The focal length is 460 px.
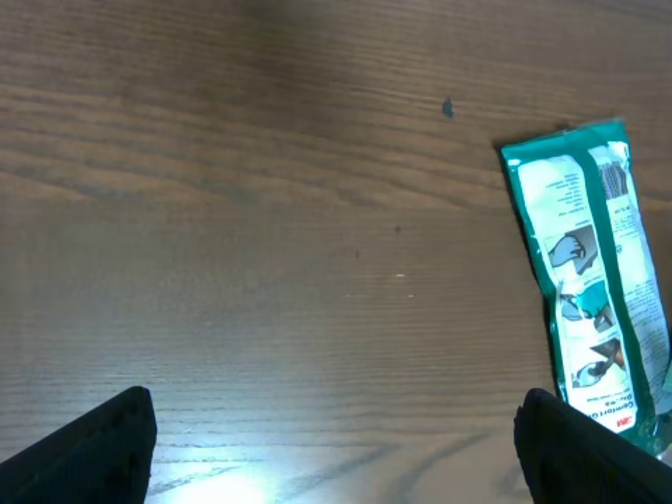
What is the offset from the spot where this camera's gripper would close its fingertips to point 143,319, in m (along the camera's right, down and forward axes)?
(-0.125, 0.010, 0.201)

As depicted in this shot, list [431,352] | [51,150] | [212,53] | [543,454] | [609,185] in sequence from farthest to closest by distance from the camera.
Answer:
[609,185], [431,352], [212,53], [51,150], [543,454]

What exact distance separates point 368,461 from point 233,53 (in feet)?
1.021

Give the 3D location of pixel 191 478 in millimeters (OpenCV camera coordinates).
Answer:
(-96, 150, 299)

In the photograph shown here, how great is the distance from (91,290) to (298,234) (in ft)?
0.462

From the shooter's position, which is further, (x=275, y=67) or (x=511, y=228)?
(x=511, y=228)

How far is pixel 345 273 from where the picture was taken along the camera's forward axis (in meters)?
0.337

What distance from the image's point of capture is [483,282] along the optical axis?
369mm

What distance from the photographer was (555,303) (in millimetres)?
363

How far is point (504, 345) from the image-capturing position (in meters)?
0.371

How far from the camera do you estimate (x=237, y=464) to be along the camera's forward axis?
1.009 feet

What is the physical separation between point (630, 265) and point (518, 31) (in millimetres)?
224

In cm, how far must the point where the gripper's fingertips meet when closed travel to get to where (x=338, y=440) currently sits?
25.5

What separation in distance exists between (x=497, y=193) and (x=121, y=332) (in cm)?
30.3

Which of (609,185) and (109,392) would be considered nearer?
(109,392)

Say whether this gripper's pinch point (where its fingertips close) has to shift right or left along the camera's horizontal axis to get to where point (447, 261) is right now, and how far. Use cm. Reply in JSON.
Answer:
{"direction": "right", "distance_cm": 8.9}

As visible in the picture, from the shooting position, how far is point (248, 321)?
0.315m

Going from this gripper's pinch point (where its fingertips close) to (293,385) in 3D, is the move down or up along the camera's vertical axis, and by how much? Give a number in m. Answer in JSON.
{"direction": "down", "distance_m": 0.061}

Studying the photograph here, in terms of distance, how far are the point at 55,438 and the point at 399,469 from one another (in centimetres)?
31.5

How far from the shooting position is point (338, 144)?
1.118 feet

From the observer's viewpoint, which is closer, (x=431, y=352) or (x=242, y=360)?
(x=242, y=360)

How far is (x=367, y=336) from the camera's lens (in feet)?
1.112

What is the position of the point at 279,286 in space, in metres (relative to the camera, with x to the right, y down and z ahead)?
(-0.040, 0.024, 0.323)

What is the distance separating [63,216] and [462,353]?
0.988 ft

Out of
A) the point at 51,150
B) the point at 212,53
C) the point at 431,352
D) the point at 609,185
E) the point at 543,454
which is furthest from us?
the point at 609,185

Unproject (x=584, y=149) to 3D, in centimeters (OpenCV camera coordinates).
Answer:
(20.8, -8.6, 38.1)

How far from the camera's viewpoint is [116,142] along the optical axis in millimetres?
298
